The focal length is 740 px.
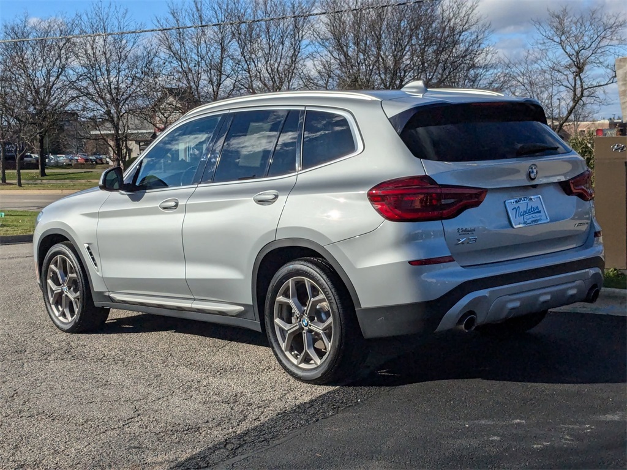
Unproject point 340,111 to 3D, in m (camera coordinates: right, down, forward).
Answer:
(0.17, -0.79, 4.74)

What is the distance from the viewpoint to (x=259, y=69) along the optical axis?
115ft

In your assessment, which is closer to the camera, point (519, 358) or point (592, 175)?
point (519, 358)

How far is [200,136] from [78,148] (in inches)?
2263

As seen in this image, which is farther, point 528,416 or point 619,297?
point 619,297

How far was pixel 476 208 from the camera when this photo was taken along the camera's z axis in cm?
422

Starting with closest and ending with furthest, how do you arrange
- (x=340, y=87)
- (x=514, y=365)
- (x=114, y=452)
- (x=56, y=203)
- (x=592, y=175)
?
(x=114, y=452)
(x=514, y=365)
(x=56, y=203)
(x=592, y=175)
(x=340, y=87)

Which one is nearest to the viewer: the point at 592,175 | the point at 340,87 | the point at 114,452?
the point at 114,452

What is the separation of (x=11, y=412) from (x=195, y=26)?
18.1 metres

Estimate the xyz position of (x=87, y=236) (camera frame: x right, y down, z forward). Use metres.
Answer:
(-1.88, 0.01, 6.16)

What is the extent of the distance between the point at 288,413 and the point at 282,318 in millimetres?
769

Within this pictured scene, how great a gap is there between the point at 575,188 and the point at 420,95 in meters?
1.15

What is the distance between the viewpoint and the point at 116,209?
19.5 ft

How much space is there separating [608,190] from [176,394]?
18.0 feet

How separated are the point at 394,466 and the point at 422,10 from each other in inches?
1308

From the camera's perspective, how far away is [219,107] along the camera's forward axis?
5.60 metres

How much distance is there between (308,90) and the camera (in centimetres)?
533

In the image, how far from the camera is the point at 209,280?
5.20 m

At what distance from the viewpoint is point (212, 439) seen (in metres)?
3.85

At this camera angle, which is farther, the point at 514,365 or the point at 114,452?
the point at 514,365

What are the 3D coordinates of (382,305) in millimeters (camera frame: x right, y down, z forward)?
(390, 397, 4203)

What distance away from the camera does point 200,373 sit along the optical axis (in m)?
5.07

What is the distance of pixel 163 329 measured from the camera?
6477 mm
